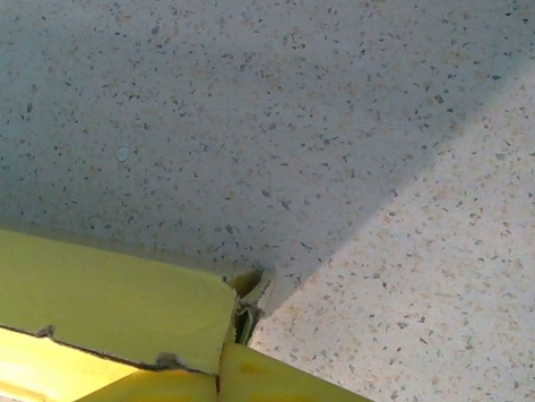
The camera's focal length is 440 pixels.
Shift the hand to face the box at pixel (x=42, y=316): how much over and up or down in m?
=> Left: 0.035 m, then up: 0.014 m.
